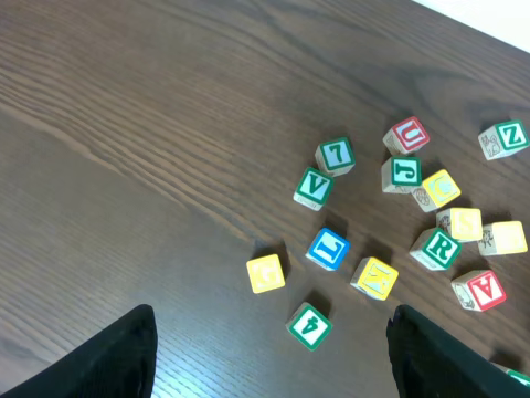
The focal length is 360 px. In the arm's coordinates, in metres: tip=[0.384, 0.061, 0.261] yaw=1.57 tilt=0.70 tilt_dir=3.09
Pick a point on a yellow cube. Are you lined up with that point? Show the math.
Yellow cube: at (265, 275)
Where the gripper would land if lowered straight down: (256, 298)
Offset right in the image ≈ 0.008 m
Offset up in the image ≈ 0.021 m
Image right, in the arm's axes = (cos(yaw), sin(yaw)) = (cos(1.57), sin(1.57)) = (0.001, 1.000)
Image up, in the arm's axes = (-sin(yaw), cos(yaw)) = (-1.000, 0.001)
Move = offset right * image right + offset up * image up = 0.008 * (0.001, 1.000) + 0.021 * (-1.000, 0.001) = (-0.021, 0.008) m
Target = tip + move = (0.384, 0.061) + (-0.021, 0.008) = (0.363, 0.069) m
Length of the move = sqrt((-0.021)^2 + 0.008^2) = 0.022 m
Lined up (within 0.02 m)? 0.022 >= 0.02, so no
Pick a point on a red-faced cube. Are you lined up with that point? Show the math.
Red-faced cube: at (405, 138)
Where the gripper would land if lowered straight down: (256, 298)
Offset right in the image ≈ 0.148 m
Offset up in the image ≈ 0.157 m
Image right, in the arm's axes = (cos(yaw), sin(yaw)) = (cos(1.57), sin(1.57)) = (0.001, 1.000)
Image up, in the arm's axes = (-sin(yaw), cos(yaw)) = (-1.000, 0.001)
Move = offset right * image right + offset up * image up = 0.148 * (0.001, 1.000) + 0.157 * (-1.000, 0.001) = (-0.157, 0.148) m
Target = tip + move = (0.384, 0.061) + (-0.157, 0.148) = (0.227, 0.209) m
Length of the move = sqrt((-0.157)^2 + 0.148^2) = 0.216 m
Lined up (within 0.02 m)? 0.216 >= 0.02, so no
